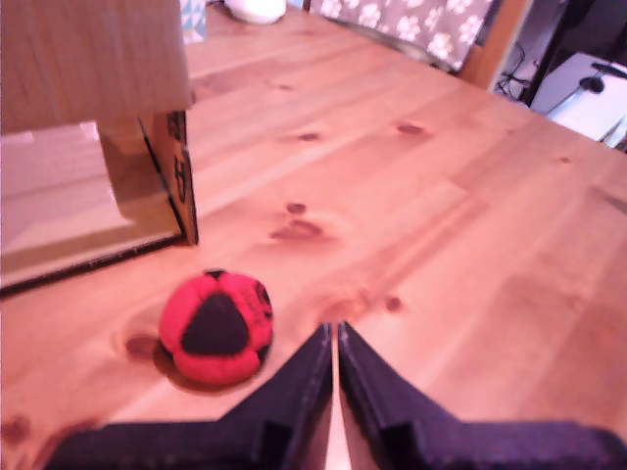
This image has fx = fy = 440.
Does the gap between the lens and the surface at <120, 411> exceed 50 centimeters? nope
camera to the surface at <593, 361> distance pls approx. 26.7 centimeters
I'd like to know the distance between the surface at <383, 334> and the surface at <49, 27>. approx. 22.0 centimeters
